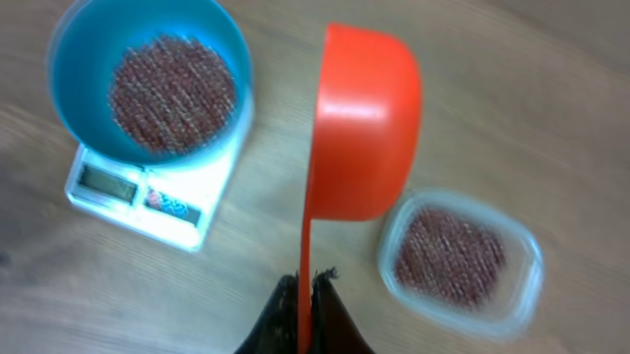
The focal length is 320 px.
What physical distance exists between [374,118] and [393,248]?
0.241 m

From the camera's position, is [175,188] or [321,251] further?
[321,251]

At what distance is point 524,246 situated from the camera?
0.331 metres

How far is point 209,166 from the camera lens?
348 millimetres

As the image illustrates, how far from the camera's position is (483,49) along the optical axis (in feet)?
1.339

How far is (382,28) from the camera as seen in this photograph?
15.73 inches

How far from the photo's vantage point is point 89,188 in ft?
1.126

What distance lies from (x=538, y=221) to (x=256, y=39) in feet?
1.371

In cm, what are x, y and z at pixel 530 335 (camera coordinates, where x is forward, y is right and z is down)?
(38.7, 26.6, 19.6)

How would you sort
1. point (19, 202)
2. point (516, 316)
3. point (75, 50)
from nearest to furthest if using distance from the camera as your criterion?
point (75, 50) < point (516, 316) < point (19, 202)

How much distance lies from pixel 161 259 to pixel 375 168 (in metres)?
0.339

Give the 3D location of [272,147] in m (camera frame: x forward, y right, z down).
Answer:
(0.379, -0.047, -0.034)

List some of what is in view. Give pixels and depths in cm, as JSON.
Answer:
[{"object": "tub", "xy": [526, 285], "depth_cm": 32.5}, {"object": "bowl", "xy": [75, 54], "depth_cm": 27.8}]

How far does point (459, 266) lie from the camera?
34.9 cm

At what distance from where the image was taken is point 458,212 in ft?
1.135

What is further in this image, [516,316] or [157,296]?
[157,296]

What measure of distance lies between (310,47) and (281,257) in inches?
10.02

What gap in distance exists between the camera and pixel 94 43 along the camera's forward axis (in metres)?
0.290
